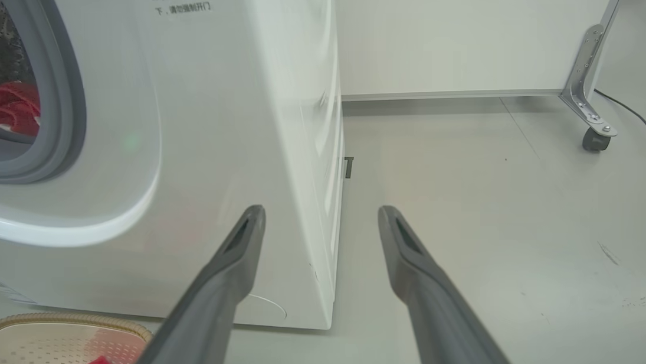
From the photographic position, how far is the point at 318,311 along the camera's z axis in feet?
1.152

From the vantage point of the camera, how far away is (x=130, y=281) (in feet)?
1.105

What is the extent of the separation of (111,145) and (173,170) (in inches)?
2.40

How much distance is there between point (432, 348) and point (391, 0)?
72.0cm

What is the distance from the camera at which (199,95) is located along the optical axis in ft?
0.534

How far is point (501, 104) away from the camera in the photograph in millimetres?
833

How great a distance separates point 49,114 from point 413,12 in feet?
2.226

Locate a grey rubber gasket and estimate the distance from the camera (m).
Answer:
(65, 93), 0.184 m

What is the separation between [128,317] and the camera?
17.12 inches

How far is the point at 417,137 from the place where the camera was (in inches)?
29.47

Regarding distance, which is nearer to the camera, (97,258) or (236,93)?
(236,93)

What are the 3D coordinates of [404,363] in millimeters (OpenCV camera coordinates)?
(107, 238, 379)

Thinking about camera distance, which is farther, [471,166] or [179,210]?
[471,166]

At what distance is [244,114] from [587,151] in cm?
81.5

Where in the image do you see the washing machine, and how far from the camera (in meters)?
(239,123), 0.174 meters

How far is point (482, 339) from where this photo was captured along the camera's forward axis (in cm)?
6.1

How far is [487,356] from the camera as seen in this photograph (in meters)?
0.058

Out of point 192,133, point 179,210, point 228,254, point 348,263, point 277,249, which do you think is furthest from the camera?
point 348,263

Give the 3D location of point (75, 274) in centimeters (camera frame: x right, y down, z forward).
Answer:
(-30.8, 11.5, 33.8)
